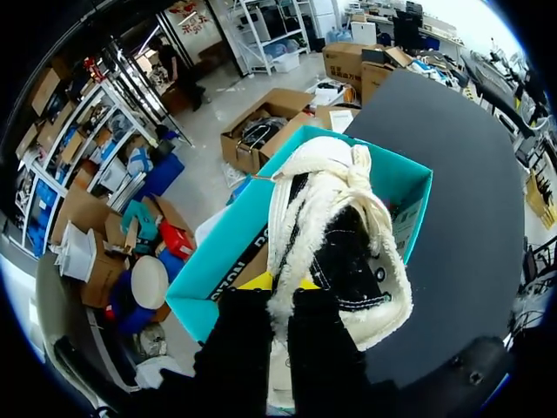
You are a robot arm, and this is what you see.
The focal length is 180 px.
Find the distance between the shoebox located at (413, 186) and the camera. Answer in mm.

approx. 223 millimeters

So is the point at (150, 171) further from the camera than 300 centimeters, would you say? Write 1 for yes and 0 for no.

0

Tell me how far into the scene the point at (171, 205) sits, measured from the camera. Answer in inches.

approx. 58.7 inches

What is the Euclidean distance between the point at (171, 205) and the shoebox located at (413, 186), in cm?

approx. 174.7 centimeters

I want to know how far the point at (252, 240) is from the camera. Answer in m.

approx. 0.297 meters

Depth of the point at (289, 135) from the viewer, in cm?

approx. 107.2 centimeters

